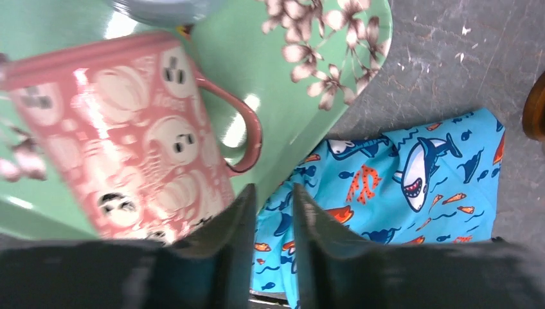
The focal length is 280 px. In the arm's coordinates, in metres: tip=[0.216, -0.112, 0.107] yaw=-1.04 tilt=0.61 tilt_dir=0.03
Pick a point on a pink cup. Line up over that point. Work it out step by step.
Pink cup: pixel (128, 129)
Going straight down, the gripper lands at: (238, 140)
Gap right in the picture ≈ -0.066 m
Gap up in the picture ≈ 0.038 m
Picture right, in the arm's axes = (cos(yaw), sin(yaw)) = (cos(-1.04), sin(-1.04)) = (0.506, -0.862)
Picture up, in the arm's axes = (-sin(yaw), cos(yaw)) = (0.862, 0.506)
Move = gap right · picture right + gap up · picture up = -0.066 · (0.506, -0.862) + 0.038 · (0.862, 0.506) = (-0.001, 0.076) m
New position = tip + move = (0.216, -0.112) + (-0.001, 0.076) = (0.215, -0.036) m
Distance to move = √((-0.001)² + 0.076²) = 0.076 m
Already lined up (within 0.02 m)? 0.076 ≥ 0.02, so no
